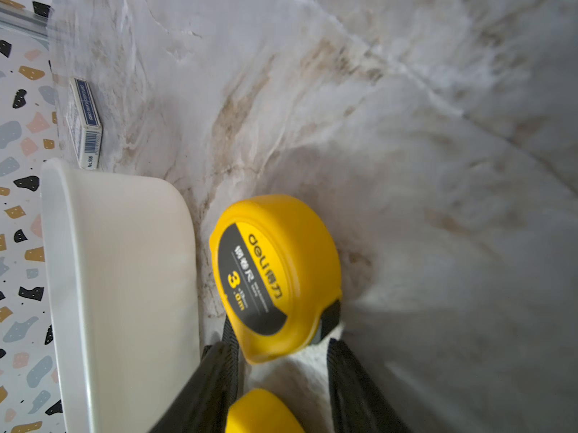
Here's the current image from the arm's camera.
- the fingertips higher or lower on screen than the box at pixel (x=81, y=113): lower
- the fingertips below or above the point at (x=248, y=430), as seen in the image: above
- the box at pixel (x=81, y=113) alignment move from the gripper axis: 23.9 cm left, 5.9 cm up
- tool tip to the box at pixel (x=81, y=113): 34.7 cm
